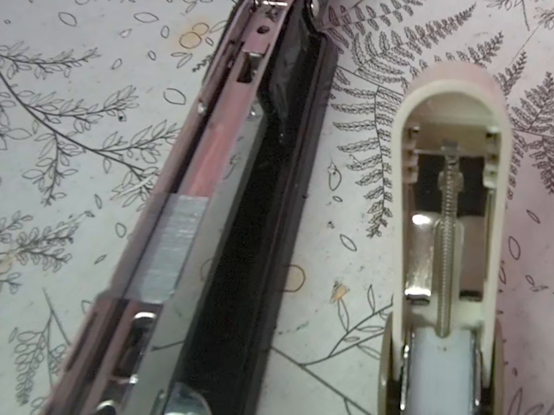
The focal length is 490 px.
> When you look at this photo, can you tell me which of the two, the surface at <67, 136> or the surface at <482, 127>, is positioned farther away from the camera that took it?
The surface at <67, 136> is further away.
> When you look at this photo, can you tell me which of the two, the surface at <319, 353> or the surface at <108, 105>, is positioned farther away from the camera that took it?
The surface at <108, 105> is further away.
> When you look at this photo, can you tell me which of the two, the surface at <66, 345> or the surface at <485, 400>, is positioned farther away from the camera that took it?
The surface at <66, 345> is further away.
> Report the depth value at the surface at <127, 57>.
0.213 meters from the camera.
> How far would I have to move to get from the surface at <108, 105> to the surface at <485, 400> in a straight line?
About 0.161 meters, straight-line.
